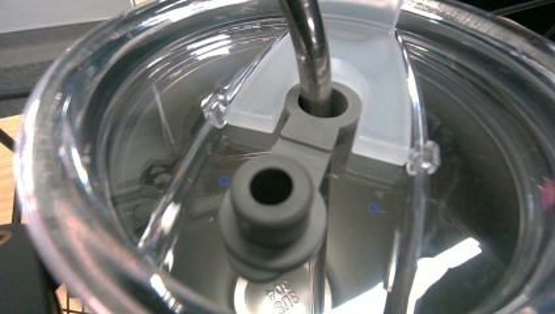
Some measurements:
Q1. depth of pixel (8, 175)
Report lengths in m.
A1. approximately 0.218 m

